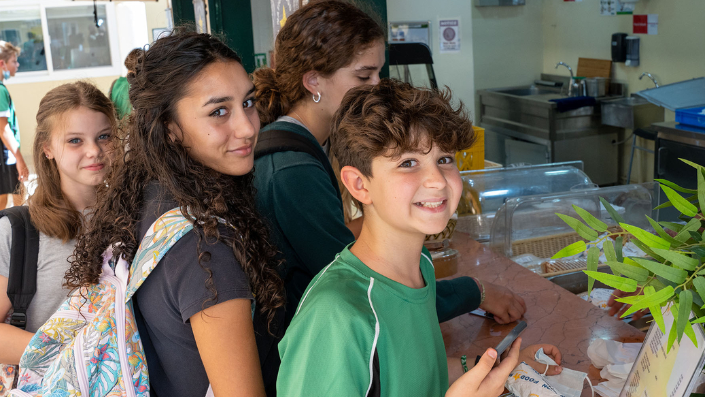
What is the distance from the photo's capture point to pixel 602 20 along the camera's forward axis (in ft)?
24.8

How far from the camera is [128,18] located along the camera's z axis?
11.6m

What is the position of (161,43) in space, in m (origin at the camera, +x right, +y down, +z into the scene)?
(-0.39, -0.32, 1.46)

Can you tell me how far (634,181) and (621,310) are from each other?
564cm

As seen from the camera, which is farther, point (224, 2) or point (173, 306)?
point (224, 2)

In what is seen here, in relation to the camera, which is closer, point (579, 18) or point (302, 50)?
point (302, 50)

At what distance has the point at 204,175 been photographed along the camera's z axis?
1.42 metres

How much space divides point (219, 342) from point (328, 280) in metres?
0.24

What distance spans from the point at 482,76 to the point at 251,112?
24.3 feet

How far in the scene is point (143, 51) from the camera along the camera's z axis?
60.5 inches

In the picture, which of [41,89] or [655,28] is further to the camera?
[41,89]

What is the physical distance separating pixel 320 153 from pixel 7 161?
519 cm

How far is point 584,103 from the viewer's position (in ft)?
23.0

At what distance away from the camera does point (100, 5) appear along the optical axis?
453 inches

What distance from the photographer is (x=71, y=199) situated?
2.10 m

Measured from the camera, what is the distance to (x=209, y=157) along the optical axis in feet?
4.76

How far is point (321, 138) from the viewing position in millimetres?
1909

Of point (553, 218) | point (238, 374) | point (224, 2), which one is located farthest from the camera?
point (224, 2)

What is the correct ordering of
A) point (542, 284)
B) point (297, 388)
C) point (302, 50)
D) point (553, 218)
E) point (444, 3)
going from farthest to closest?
point (444, 3)
point (553, 218)
point (542, 284)
point (302, 50)
point (297, 388)

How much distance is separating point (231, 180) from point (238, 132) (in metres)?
0.10

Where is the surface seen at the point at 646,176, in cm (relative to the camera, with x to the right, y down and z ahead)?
(304, -23, 700)

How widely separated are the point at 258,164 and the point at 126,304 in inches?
19.9

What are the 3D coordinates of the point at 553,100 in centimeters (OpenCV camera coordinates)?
(208, -101, 703)
